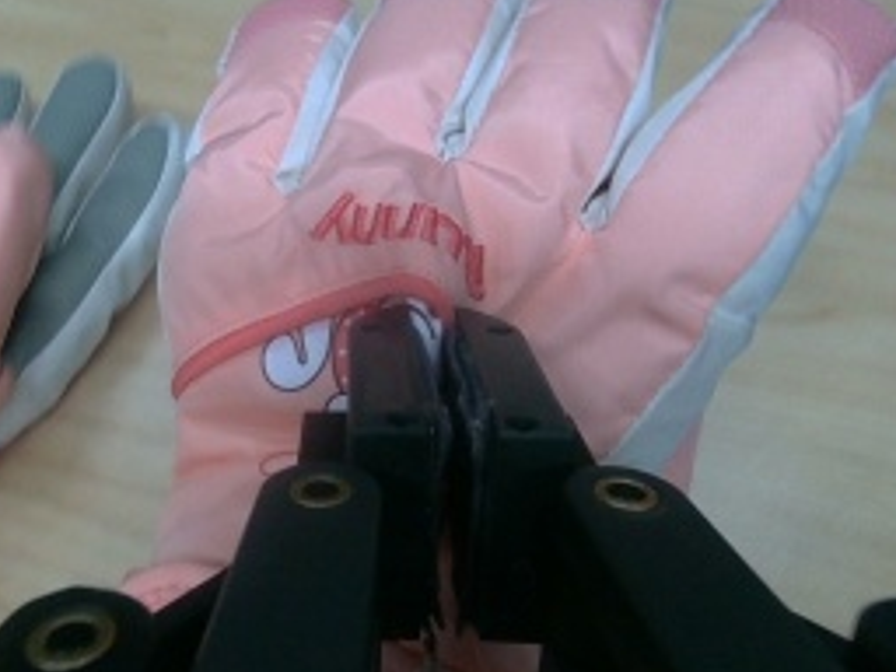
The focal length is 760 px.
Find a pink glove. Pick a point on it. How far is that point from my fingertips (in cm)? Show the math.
Where the fingertips would meet: pixel (412, 383), depth ≈ 11.2 cm
Pink glove: pixel (432, 155), depth ≈ 16.0 cm
Ahead = object depth − fingertip depth = 16.0 − 11.2 = 4.8 cm
Right of the fingertips ≈ 0.8 cm
Down from the fingertips ≈ -4.5 cm
Distance = √(ahead² + right² + down²) = √(4.8² + 0.8² + (-4.5)²) = 6.6 cm
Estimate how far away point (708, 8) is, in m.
0.31
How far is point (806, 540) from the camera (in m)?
0.20
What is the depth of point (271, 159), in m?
0.16
